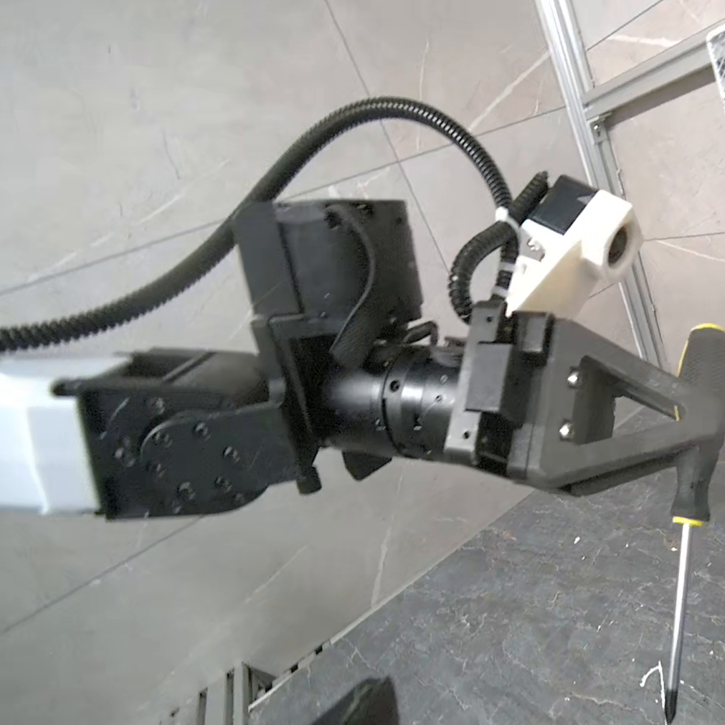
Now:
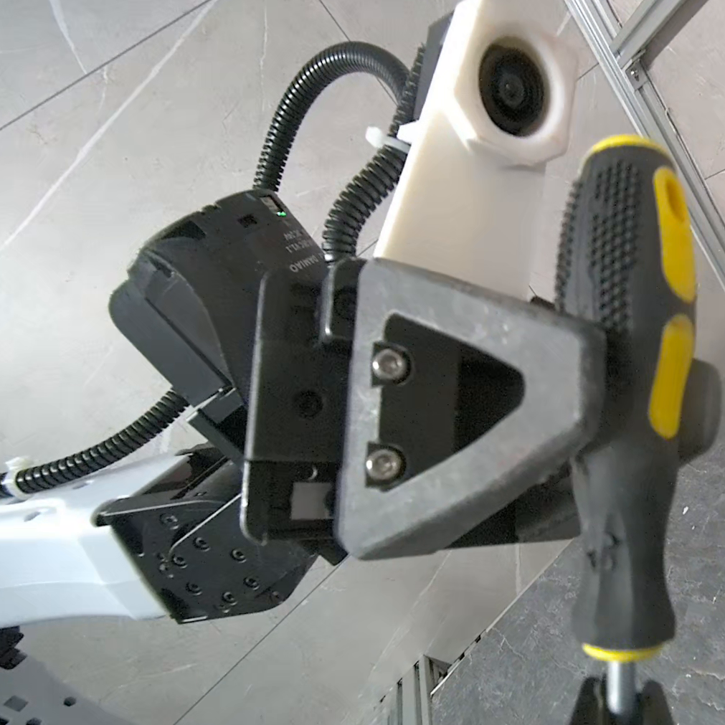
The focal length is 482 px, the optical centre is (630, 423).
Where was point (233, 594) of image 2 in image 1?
moved
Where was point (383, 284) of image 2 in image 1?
moved
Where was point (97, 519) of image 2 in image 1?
moved
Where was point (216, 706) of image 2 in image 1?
out of view
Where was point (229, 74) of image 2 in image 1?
out of view
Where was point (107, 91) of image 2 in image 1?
out of view
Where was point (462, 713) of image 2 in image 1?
out of view
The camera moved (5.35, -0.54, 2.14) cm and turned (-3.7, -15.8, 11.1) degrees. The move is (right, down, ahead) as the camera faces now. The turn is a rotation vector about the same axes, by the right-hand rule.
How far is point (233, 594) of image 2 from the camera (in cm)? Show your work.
In image 1: it moved, so can't triangulate
Depth by eye ≈ 20.2 cm
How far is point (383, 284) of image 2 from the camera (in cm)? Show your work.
In image 1: it moved, so can't triangulate
Depth by eye ≈ 9.9 cm
